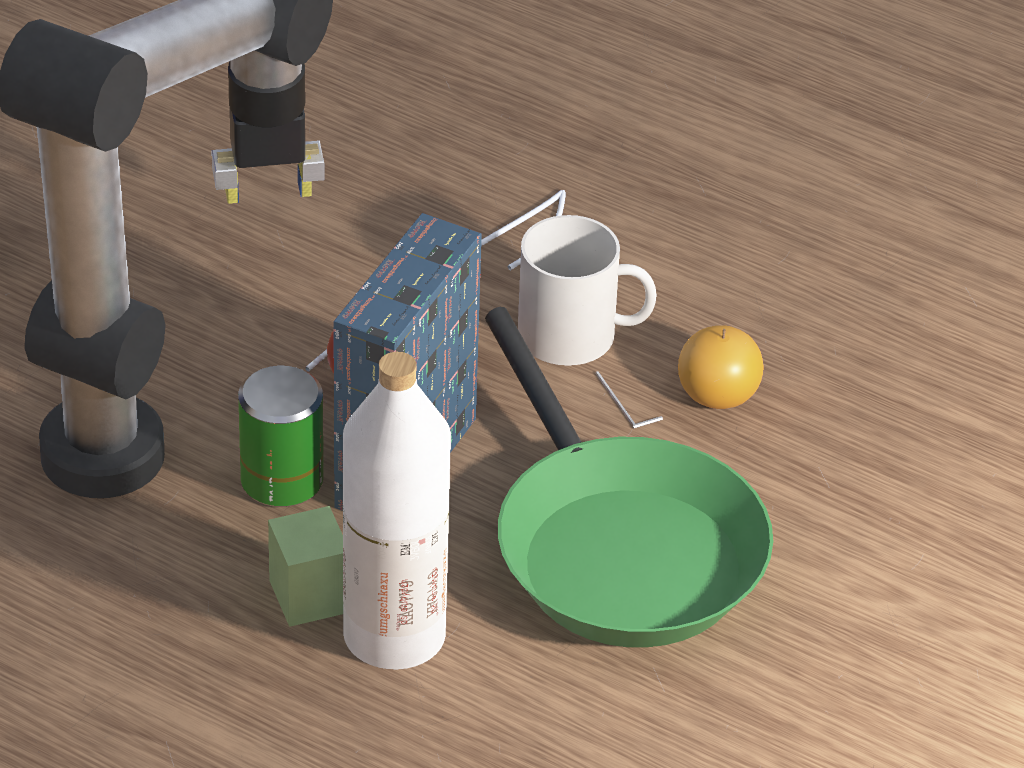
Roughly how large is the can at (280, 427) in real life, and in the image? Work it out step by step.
True span ≈ 12.6 cm
Opposite edges: (280, 366), (281, 506)
Span in the image = √((281 − 280)² + (506 − 366)²) = 140 px
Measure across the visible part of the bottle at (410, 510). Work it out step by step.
True span ≈ 8.7 cm
Opposite edges: (343, 510), (448, 510)
Span in the image = 448 − 343 = 105 px
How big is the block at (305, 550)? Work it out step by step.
True span ≈ 9.5 cm
Opposite edges: (304, 512), (307, 621)
Span in the image = √((307 − 304)² + (621 − 512)²) = 109 px
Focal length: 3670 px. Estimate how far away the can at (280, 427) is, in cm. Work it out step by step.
Distance = focal length × true span / span in the image = 3670 × 12.6 / 140 = 330.3 cm
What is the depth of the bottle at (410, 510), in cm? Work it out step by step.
Distance = focal length × true span / span in the image = 3670 × 8.7 / 105 = 304.1 cm
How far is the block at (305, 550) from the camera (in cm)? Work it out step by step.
Distance = focal length × true span / span in the image = 3670 × 9.5 / 109 = 319.9 cm
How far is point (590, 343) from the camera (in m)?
3.401
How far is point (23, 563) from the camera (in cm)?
320.3
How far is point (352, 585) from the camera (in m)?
3.080
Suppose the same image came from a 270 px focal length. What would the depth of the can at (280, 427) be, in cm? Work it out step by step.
Distance = focal length × true span / span in the image = 270 × 12.6 / 140 = 24.3 cm
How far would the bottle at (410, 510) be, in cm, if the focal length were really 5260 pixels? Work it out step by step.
Distance = focal length × true span / span in the image = 5260 × 8.7 / 105 = 435.8 cm
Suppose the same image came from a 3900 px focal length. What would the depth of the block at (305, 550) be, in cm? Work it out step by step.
Distance = focal length × true span / span in the image = 3900 × 9.5 / 109 = 339.9 cm
